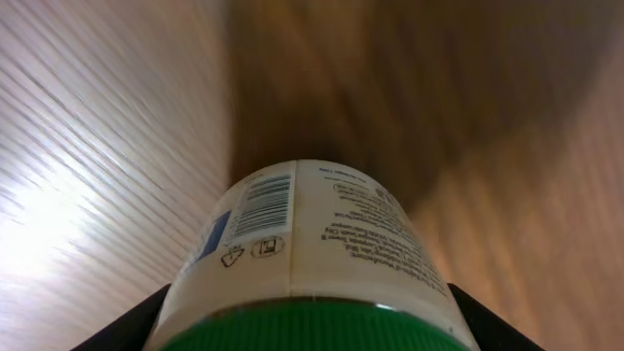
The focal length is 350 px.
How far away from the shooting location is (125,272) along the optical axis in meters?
0.13

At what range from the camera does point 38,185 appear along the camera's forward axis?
0.364ft

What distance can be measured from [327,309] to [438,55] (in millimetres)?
101

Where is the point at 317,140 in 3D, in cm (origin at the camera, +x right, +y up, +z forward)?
(0.2, 1.3, 12.7)

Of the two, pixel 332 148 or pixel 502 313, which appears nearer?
pixel 332 148

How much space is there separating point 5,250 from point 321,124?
11.8 cm

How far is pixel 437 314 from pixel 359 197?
37mm

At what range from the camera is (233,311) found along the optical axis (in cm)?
6.0

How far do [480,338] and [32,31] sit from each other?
0.13 m

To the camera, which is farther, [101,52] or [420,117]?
[420,117]

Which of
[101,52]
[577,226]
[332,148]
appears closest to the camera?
[101,52]

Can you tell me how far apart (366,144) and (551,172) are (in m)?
0.09

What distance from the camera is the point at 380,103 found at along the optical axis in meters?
0.13

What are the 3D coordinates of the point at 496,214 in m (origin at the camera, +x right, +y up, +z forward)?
(0.082, -0.018, 0.157)

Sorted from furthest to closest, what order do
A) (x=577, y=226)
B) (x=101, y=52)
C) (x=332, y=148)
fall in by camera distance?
(x=577, y=226), (x=332, y=148), (x=101, y=52)

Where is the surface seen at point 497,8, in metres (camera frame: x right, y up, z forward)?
(0.063, 0.057, 0.121)

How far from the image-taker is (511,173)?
0.15 m

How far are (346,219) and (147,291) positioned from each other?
0.10 metres

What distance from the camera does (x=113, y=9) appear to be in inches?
3.81

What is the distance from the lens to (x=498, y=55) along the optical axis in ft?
0.42

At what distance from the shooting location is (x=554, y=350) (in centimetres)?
21.5

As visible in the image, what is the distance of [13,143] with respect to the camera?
10.4 centimetres
